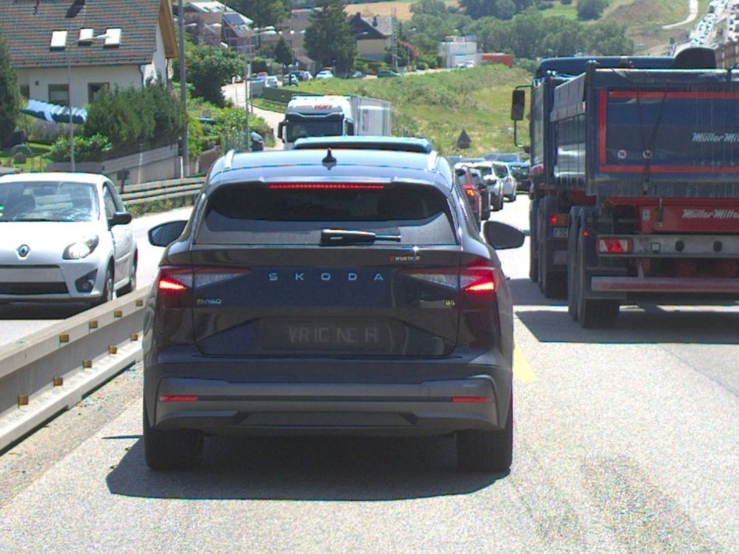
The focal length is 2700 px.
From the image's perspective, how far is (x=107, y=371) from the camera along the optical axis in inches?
727

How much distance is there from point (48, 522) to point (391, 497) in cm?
184

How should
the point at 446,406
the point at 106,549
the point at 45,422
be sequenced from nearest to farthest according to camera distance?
the point at 106,549
the point at 446,406
the point at 45,422

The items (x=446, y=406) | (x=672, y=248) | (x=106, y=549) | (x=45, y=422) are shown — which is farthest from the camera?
(x=672, y=248)

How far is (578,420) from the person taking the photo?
650 inches

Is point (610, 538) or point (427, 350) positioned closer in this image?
point (610, 538)

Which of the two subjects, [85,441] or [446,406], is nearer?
[446,406]

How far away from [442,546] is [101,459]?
12.0 ft

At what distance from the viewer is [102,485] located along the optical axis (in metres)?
12.9

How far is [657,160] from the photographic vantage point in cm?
2427

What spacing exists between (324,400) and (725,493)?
6.65 feet

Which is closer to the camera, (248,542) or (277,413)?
(248,542)

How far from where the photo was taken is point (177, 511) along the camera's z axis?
1206 centimetres

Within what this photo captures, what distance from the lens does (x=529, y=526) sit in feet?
38.0

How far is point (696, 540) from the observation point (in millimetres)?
11172

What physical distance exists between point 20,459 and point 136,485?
1.41 metres

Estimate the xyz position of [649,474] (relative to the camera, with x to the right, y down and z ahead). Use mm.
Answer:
(1401, 978, 13533)

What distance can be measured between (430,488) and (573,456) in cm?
159

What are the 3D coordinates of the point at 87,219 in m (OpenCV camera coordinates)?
(-3.01, -0.61, 28.88)

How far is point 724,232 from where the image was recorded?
81.4ft

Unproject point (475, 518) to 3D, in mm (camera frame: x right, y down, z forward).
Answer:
(460, 1046, 11767)

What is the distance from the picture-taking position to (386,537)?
1118 centimetres

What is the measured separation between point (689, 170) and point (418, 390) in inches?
482
